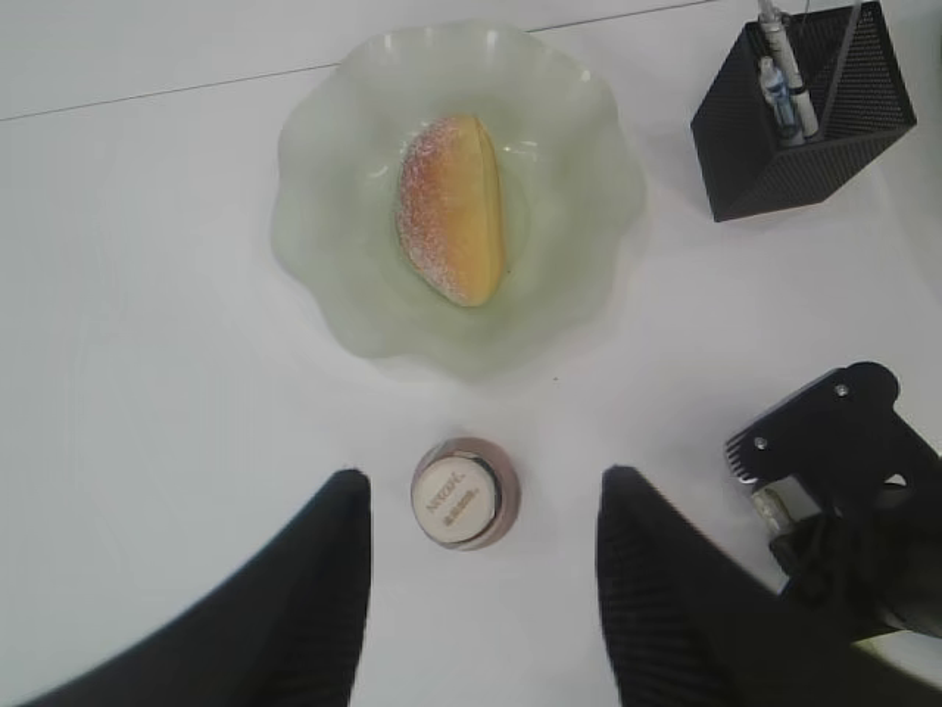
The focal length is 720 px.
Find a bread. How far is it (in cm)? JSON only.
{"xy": [451, 208], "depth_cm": 41.2}
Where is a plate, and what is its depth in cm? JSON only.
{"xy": [588, 178], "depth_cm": 44.8}
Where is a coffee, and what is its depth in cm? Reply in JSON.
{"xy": [462, 495], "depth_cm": 28.0}
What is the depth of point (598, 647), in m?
0.423
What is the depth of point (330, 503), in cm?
10.4
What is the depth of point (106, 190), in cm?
49.6
